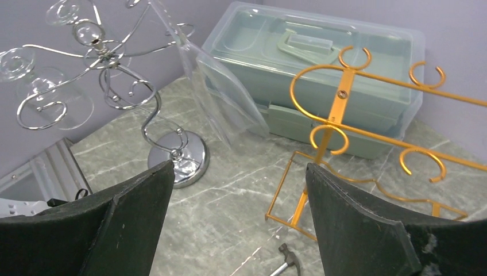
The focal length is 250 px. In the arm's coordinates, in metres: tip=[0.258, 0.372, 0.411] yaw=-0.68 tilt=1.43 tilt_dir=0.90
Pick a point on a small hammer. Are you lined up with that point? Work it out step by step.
Small hammer: at (291, 261)
Going straight down, the gripper lands at: (265, 255)
Error right in the picture ≈ 0.048 m
Error up in the picture ≈ -0.012 m
Picture right, in the arm's axes = (cos(yaw), sin(yaw)) = (cos(-0.68), sin(-0.68)) = (0.778, -0.629)
Picture up, in the arm's axes = (-sin(yaw), cos(yaw)) = (0.629, 0.778)
Move = error right · picture right + error up · picture up = 0.048 · (0.778, -0.629) + (-0.012) · (0.629, 0.778) = (0.030, -0.040) m
Goal = tip + move = (0.258, 0.372) + (0.030, -0.040) = (0.288, 0.332) m
Distance to move = √(0.030² + (-0.040)²) = 0.050 m
Lined up (within 0.02 m)? 0.050 ≥ 0.02, so no
